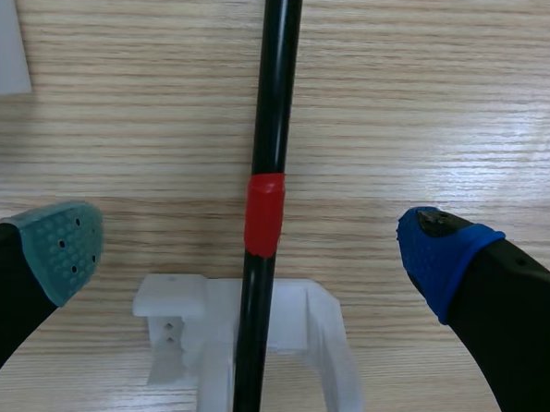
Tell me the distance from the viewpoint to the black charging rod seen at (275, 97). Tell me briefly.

11.9 cm, roughly.

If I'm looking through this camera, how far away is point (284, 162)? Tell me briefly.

12.7 cm, roughly.

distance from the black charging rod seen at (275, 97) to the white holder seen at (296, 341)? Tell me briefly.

My estimate is 10.4 cm.

